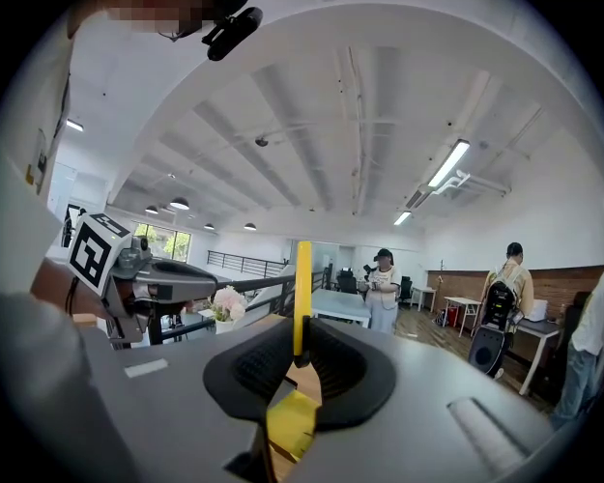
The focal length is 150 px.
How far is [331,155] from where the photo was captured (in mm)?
2901

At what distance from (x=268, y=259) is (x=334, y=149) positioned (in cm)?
500.2

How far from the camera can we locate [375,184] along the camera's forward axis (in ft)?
11.611

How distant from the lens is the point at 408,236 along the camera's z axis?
4.972 m

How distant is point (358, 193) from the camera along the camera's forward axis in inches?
159.12

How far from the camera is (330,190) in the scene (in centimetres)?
450.8

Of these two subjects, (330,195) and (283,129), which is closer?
(283,129)

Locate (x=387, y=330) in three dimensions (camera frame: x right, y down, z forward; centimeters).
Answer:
(114.1, 119.4, 161.1)

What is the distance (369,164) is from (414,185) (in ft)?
4.726

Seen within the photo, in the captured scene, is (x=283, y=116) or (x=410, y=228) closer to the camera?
(x=283, y=116)

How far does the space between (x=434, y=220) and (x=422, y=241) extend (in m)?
1.026

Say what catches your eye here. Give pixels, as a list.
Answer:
- knife (302, 279)

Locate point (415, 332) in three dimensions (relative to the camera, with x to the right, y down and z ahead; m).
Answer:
(2.362, 1.895, 2.289)

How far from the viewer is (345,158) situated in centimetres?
292.5

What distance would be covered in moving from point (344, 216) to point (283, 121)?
174.44 inches

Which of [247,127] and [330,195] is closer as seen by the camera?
[247,127]

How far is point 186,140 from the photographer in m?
2.595

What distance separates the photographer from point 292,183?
15.129 feet
